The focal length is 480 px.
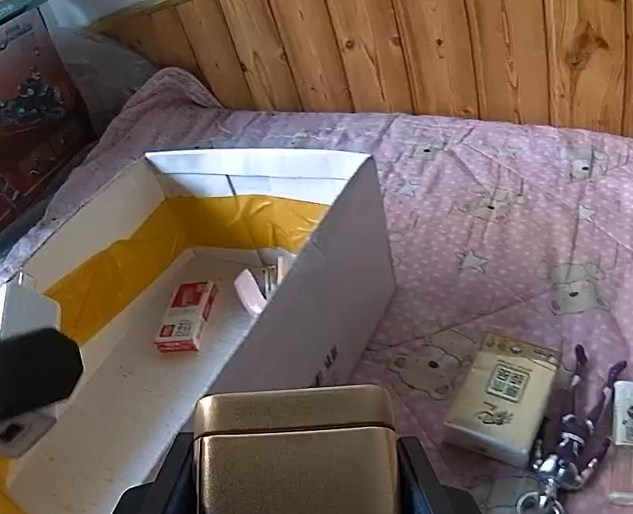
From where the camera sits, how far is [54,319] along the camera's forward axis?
0.422ft

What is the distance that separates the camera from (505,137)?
1.669 ft

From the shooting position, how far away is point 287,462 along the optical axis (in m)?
0.094

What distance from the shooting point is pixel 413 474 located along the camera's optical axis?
0.316 feet

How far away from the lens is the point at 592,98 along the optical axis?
0.464 meters

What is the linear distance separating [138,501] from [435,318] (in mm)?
288

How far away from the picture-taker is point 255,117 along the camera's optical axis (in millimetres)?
722

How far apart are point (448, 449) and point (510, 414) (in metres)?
0.045

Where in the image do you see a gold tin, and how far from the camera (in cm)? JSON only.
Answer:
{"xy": [302, 503], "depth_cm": 8.9}

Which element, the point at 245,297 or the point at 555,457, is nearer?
the point at 555,457

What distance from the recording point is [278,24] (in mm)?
627

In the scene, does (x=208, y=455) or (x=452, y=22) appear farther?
(x=452, y=22)

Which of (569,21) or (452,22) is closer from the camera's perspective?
(569,21)

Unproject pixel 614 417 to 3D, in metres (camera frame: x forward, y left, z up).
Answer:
(0.241, -0.186, -0.091)

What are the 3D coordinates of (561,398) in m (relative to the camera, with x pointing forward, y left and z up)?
(0.262, -0.154, -0.083)

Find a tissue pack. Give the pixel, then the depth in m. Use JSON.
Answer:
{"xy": [504, 398], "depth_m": 0.253}

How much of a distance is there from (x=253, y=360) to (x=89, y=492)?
0.199 meters

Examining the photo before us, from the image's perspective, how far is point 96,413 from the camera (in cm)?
34.8

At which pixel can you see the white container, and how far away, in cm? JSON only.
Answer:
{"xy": [337, 293], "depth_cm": 28.1}

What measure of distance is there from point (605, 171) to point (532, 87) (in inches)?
5.46
